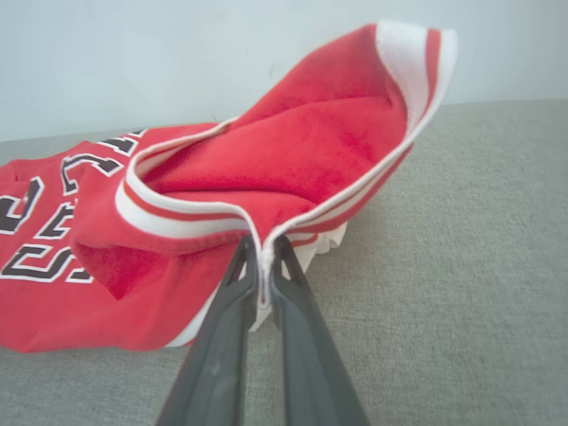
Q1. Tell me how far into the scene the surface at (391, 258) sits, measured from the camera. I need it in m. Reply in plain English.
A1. I'd say 0.170 m.

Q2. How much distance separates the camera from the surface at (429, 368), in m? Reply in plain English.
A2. The camera is 0.130 m from the surface at (429, 368).

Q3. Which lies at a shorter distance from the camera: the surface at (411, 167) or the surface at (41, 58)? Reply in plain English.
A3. The surface at (411, 167).

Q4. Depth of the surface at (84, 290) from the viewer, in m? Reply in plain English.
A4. Depth: 0.155 m.

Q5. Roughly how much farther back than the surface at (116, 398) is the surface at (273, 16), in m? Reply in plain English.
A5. By about 0.246 m.

